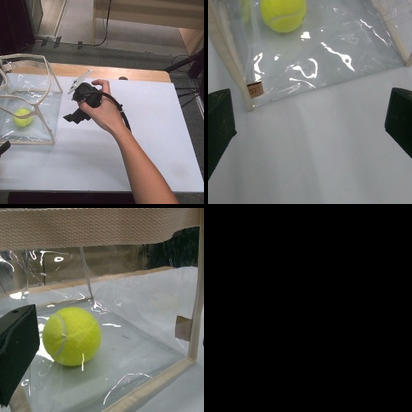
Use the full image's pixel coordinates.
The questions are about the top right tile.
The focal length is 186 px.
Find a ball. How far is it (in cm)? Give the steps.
Position in the image: (284, 14)
Edge pixels: (261, 16), (304, 16)
Size in the image = 304 − 261 = 43 px
True size ≈ 5.9 cm
Distance = focal length × true size ÷ size in the image = 186 × 5.9 ÷ 43 = 25.5 cm
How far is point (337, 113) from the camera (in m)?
0.252
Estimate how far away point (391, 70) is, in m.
0.273
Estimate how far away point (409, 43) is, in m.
0.285
